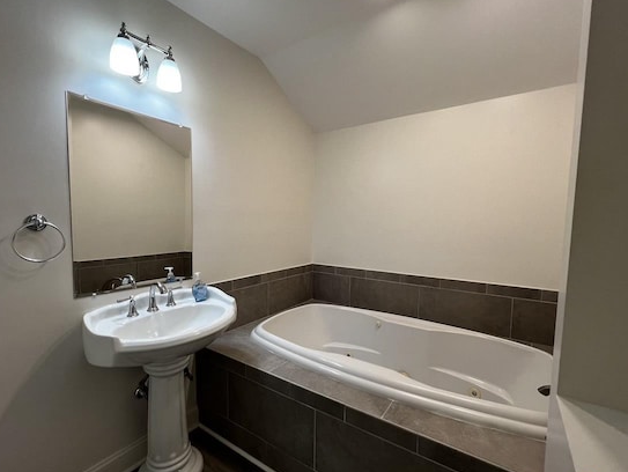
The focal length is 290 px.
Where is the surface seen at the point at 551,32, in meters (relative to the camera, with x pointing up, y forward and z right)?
(1.03, 1.54, 1.20)

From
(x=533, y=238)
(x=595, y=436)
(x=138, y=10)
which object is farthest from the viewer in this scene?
(x=533, y=238)

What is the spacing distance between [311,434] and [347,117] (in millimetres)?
2178

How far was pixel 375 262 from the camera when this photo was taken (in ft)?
7.94

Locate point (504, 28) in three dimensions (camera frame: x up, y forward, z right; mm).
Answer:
(1082, 1583, 992)

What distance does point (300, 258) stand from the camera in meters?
2.61

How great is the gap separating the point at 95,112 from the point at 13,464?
1497 mm

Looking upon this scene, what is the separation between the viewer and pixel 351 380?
135 cm

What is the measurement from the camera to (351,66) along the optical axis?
1.98m

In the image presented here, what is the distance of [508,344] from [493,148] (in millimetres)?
1235

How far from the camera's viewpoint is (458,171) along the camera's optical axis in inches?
81.0

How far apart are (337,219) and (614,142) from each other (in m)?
2.11

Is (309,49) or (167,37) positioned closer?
(167,37)

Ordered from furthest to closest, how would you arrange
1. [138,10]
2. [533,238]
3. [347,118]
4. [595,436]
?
1. [347,118]
2. [533,238]
3. [138,10]
4. [595,436]

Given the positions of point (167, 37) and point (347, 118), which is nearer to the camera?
point (167, 37)

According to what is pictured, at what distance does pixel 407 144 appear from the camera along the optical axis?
88.0 inches

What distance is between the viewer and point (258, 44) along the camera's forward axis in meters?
1.93

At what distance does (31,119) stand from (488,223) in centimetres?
246

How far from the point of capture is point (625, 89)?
490mm

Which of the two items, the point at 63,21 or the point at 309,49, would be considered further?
the point at 309,49

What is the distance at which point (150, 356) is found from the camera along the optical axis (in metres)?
1.11

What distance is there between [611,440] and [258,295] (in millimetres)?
1937

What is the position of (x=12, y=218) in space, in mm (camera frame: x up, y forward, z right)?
(67, 1072, -1158)
